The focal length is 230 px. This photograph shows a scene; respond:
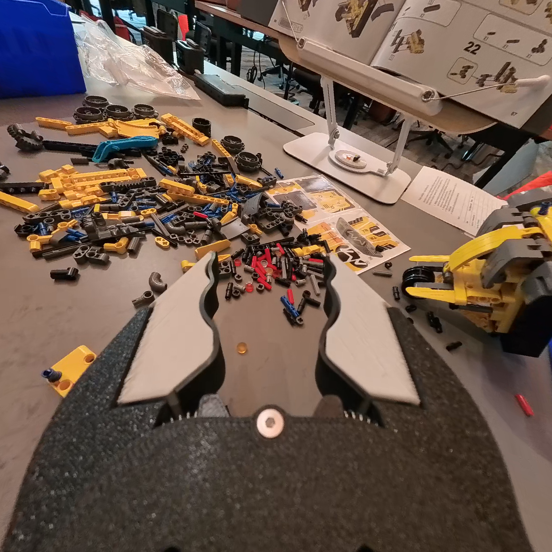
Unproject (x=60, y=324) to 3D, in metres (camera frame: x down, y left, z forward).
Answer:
(0.034, 0.153, 0.164)

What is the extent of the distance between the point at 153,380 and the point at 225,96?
1.940ft

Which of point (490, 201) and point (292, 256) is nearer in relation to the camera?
point (292, 256)

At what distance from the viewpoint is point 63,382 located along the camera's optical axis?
0.132 metres

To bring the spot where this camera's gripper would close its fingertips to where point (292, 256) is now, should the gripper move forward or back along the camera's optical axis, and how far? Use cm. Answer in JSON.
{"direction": "forward", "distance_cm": 9.6}

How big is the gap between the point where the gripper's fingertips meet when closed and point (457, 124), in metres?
0.277

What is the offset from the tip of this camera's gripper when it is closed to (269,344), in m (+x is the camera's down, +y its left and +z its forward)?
(0.070, 0.005, 0.035)

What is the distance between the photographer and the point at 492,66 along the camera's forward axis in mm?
227

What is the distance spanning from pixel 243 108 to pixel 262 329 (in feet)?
1.746

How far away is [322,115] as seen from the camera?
278.0 centimetres

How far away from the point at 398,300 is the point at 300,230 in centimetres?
13.7

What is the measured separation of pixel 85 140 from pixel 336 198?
0.358 metres

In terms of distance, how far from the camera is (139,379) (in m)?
0.065

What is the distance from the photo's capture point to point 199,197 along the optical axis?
27.7 cm

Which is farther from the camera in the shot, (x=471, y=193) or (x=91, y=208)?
(x=471, y=193)

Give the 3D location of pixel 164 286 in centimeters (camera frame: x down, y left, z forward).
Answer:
(0.9, 9.2, 19.1)

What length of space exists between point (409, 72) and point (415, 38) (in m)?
0.029

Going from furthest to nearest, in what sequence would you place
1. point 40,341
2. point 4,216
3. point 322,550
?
1. point 4,216
2. point 40,341
3. point 322,550

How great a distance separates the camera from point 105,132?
1.055ft

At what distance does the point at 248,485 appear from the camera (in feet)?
0.141

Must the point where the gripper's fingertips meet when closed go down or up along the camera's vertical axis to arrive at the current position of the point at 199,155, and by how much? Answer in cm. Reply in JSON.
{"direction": "up", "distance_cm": 16.0}

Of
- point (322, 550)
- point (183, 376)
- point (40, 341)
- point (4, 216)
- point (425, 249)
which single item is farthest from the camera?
point (425, 249)

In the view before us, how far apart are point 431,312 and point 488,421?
0.314 ft

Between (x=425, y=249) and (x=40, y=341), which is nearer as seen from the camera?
(x=40, y=341)

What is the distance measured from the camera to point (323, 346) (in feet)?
0.260

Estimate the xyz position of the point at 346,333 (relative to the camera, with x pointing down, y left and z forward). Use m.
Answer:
(0.020, -0.024, 0.080)

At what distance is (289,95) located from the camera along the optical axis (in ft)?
9.939
